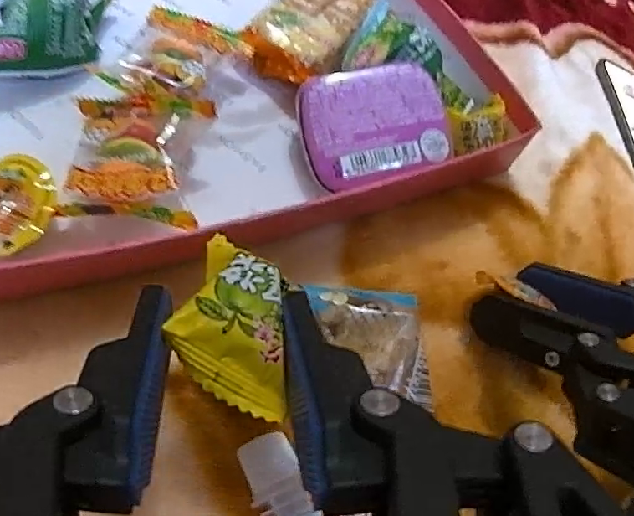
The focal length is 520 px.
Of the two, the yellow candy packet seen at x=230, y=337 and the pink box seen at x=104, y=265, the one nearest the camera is the yellow candy packet.
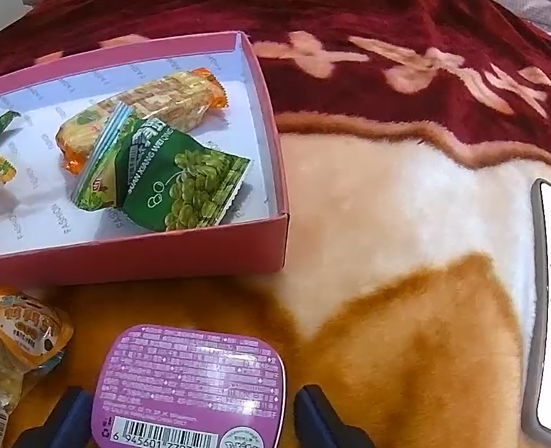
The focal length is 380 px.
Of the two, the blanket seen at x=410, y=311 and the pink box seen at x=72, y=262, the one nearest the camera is the pink box.
